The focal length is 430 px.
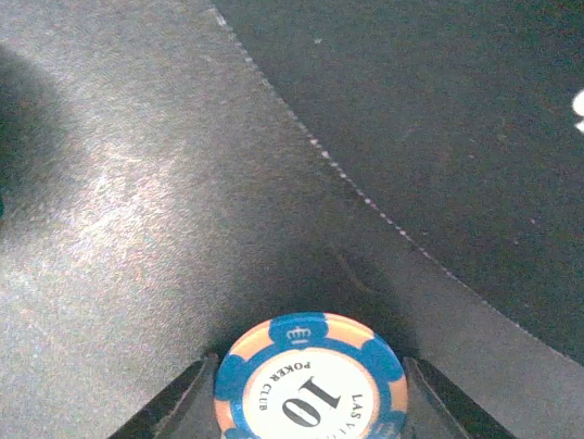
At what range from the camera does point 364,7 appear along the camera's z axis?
2.78 inches

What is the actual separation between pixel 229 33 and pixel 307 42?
0.01m

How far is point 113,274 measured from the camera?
0.09m

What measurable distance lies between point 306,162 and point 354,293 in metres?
0.03

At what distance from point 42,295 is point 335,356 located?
63mm

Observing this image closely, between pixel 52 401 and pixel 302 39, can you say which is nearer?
pixel 302 39

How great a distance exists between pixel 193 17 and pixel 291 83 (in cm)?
2.0

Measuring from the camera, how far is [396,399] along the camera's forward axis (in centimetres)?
8.4

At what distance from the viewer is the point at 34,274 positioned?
0.09 metres

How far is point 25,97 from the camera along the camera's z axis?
3.09 inches

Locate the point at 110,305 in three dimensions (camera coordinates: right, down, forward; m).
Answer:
(-0.039, 0.019, 0.091)

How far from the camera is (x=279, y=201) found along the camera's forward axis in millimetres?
83

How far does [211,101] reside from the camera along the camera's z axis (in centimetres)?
7.8

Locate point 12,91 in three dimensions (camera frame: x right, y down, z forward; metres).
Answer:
(-0.051, -0.023, 0.078)

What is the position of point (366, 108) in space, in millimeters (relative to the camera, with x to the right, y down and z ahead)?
(13, -20, 75)

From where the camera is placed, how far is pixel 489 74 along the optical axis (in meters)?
0.07

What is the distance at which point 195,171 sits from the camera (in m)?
0.08

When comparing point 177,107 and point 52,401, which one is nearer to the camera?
point 177,107
